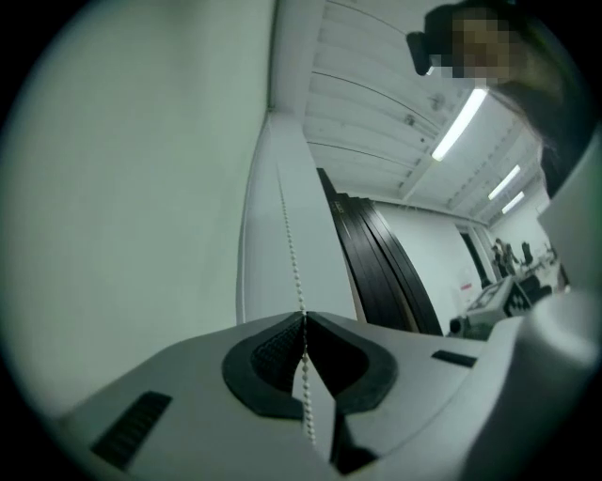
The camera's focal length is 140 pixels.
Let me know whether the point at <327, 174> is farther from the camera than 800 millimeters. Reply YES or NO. YES
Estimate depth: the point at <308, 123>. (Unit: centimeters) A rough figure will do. about 121 centimeters
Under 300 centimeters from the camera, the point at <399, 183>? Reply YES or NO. YES
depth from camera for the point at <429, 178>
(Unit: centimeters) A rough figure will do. about 182 centimeters
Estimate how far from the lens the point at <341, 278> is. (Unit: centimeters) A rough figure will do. about 28 centimeters
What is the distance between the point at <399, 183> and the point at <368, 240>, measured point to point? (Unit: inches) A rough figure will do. about 86 inches
